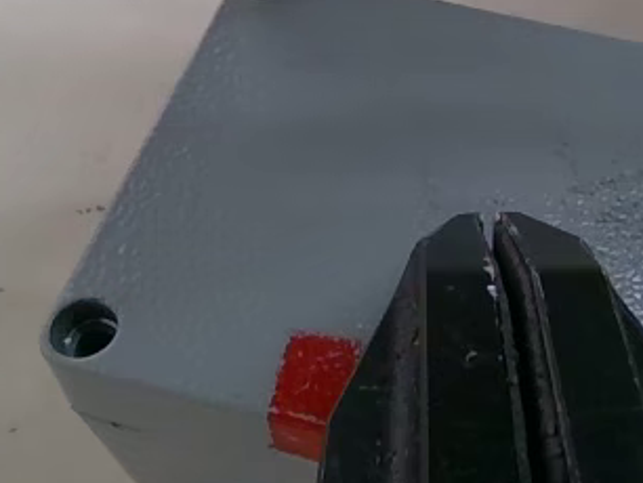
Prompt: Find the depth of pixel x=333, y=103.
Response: 11.7 cm

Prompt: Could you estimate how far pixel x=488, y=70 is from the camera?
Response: 12.0 cm

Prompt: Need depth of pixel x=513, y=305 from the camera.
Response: 8.2 cm

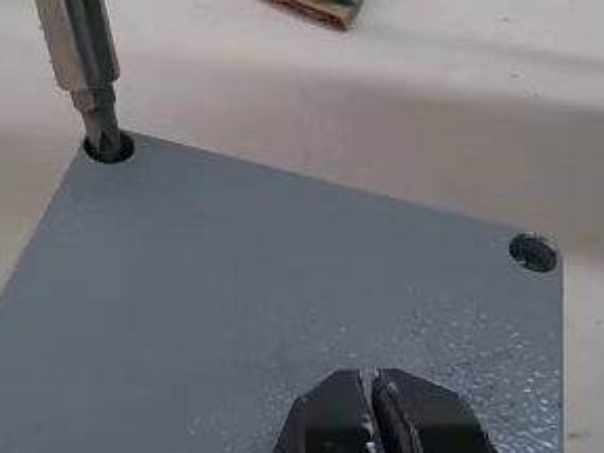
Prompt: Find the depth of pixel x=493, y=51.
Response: 26.4 cm

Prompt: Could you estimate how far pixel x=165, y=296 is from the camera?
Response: 11.2 cm

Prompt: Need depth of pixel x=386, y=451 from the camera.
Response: 8.2 cm

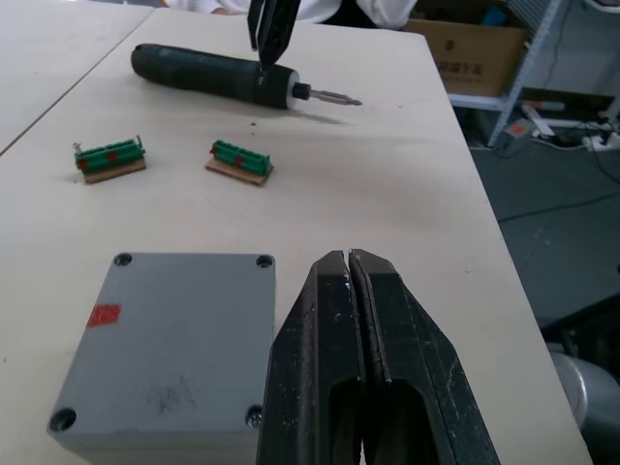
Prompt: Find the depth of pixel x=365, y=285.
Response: 7.5 cm

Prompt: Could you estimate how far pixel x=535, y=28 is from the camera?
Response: 124.7 cm

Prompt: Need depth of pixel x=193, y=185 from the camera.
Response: 28.8 cm

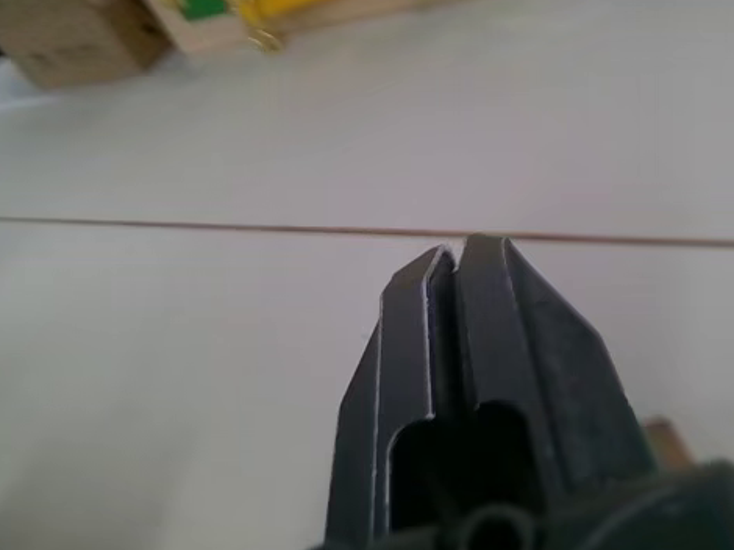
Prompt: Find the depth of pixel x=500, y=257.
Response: 7.6 cm

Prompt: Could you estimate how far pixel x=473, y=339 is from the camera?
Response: 6.8 cm

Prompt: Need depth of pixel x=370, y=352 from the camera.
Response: 7.5 cm

